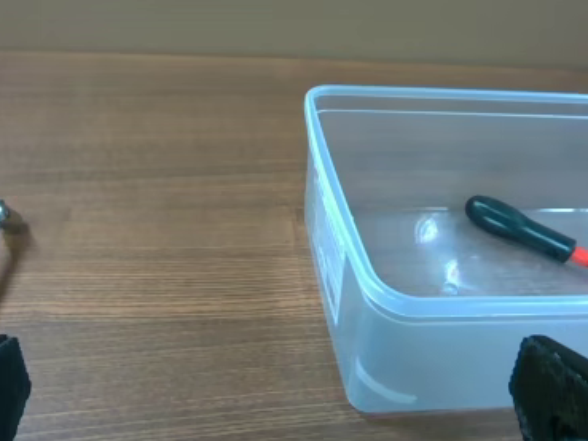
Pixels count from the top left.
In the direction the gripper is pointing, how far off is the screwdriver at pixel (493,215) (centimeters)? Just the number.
25.2
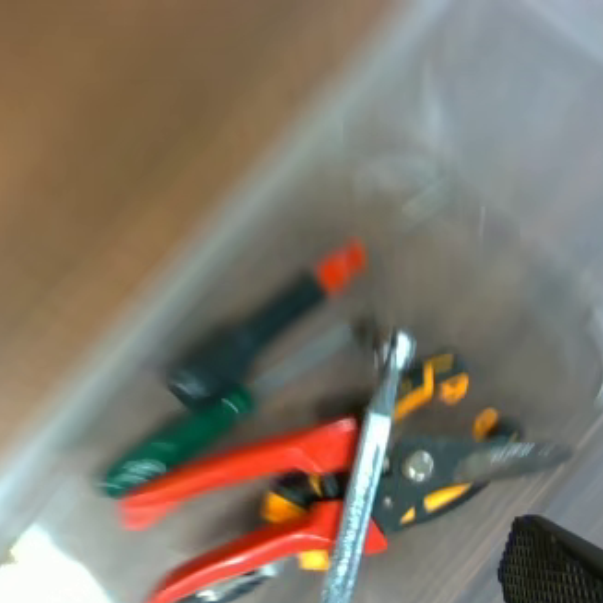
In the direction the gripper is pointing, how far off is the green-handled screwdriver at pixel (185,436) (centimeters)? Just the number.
13.4
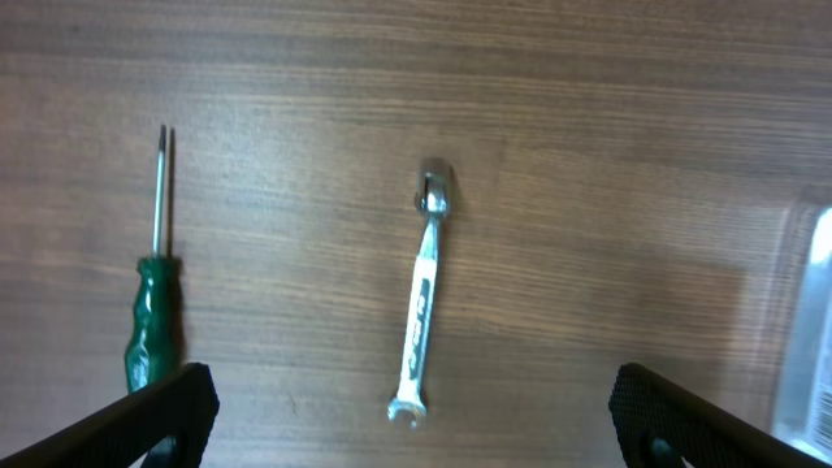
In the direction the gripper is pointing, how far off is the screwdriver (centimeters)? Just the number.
8.5
